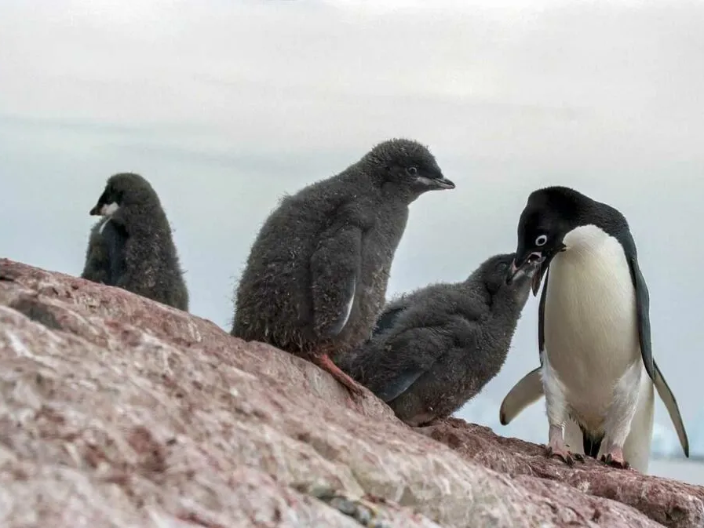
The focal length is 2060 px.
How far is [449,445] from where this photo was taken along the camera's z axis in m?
8.50

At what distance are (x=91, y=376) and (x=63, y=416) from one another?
0.34 metres

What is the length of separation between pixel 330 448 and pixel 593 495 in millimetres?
2975

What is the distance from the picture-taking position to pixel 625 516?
266 inches

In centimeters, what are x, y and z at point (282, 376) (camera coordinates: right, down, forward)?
(-23, 38, 688)

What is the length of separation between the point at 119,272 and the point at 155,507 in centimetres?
678

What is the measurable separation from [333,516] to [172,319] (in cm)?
240

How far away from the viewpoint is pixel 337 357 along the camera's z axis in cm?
895

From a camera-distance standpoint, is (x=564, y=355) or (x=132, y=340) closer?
(x=132, y=340)

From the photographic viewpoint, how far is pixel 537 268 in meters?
10.4

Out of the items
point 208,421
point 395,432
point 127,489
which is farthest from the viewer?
point 395,432

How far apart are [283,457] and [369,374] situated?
15.8 ft

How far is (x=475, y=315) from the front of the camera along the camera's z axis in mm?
9952

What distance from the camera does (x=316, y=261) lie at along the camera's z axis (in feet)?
26.2

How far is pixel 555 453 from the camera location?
9.47m

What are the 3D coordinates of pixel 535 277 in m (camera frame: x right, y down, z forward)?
(0.93, 0.07, 10.43)

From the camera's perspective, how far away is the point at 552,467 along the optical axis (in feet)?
28.4

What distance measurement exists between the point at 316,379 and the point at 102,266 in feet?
11.5

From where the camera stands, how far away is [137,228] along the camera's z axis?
421 inches

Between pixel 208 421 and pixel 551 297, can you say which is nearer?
pixel 208 421

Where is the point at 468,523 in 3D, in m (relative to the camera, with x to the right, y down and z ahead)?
(0.30, 0.67, 5.28)

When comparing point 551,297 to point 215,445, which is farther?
point 551,297

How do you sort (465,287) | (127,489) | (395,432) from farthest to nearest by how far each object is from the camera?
1. (465,287)
2. (395,432)
3. (127,489)
